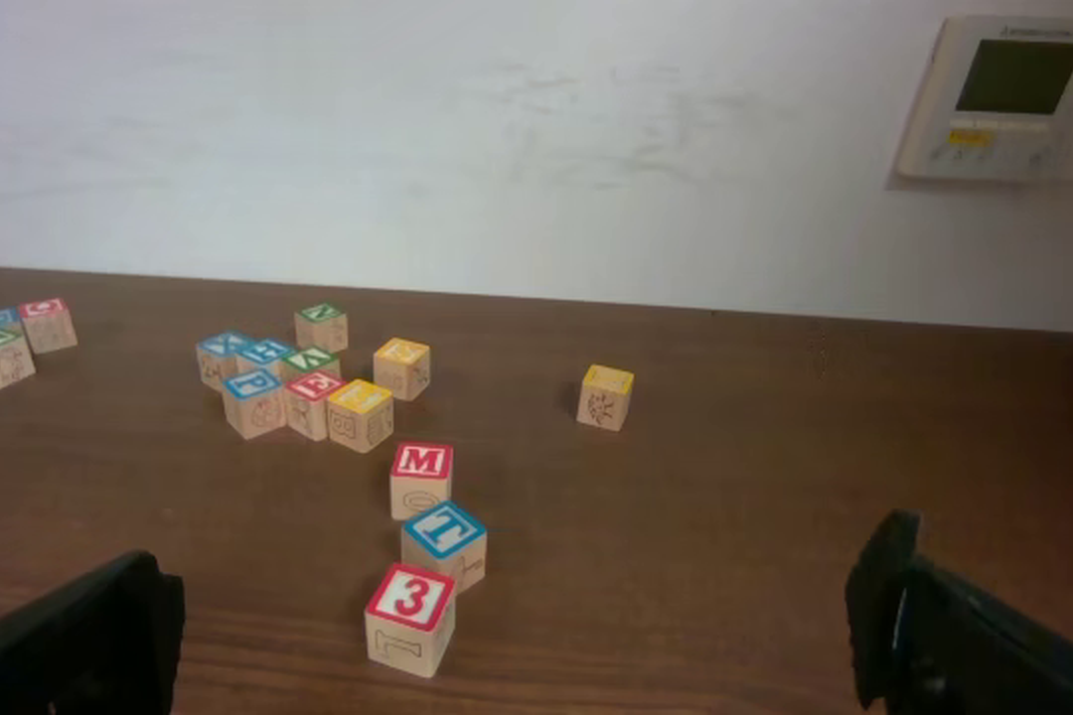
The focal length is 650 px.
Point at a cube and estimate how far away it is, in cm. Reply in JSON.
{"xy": [358, 410], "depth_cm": 39.5}
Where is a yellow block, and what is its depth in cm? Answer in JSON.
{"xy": [605, 378], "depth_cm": 44.2}
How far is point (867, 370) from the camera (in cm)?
53.5
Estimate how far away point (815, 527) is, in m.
0.366
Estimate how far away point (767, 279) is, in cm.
62.0
